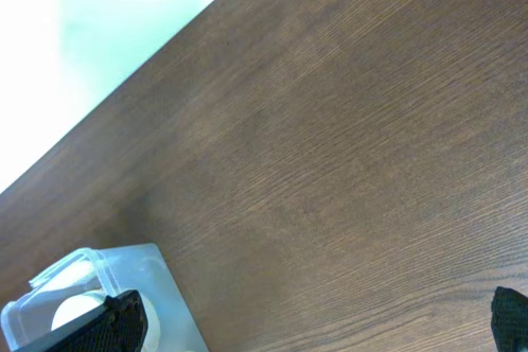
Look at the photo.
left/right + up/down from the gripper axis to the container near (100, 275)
It's 21.8 centimetres left and 16.0 centimetres down.
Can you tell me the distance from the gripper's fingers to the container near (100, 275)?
Something like 34.0 centimetres.
